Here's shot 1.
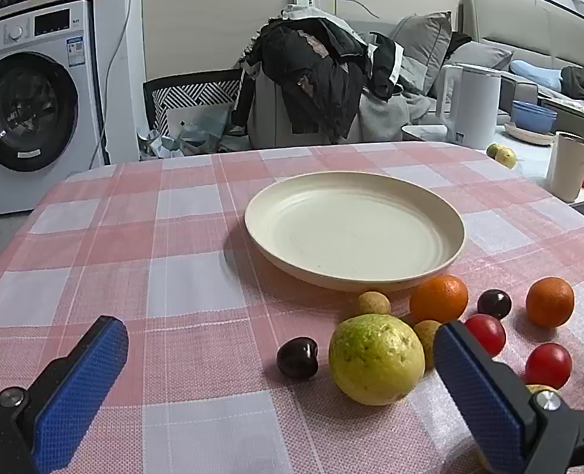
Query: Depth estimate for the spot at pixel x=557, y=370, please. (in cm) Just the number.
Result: 16.3
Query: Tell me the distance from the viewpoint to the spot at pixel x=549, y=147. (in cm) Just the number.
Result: 99.8
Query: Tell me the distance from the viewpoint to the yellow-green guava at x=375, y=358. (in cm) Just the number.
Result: 16.1
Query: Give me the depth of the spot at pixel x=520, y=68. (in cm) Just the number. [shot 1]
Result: 191.4
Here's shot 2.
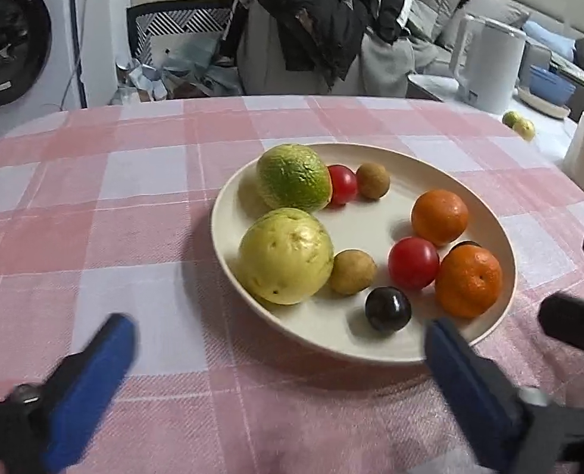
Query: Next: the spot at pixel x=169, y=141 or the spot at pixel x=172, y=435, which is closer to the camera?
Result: spot at pixel x=172, y=435
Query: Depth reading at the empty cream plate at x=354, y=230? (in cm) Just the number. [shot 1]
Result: 33.5
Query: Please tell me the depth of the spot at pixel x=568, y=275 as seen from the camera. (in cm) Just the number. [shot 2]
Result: 23.6
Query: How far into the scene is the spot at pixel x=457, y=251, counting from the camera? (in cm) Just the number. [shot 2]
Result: 19.2
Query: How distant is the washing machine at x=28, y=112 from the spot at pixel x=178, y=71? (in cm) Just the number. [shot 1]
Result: 92.1
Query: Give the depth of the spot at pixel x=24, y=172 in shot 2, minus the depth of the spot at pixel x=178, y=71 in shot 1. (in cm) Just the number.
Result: -155.5
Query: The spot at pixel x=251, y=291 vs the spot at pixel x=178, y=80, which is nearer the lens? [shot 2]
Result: spot at pixel x=251, y=291
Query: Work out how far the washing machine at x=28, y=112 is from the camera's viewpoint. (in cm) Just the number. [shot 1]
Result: 112.2
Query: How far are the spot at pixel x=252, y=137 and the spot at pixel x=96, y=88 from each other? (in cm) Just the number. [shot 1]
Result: 75.1
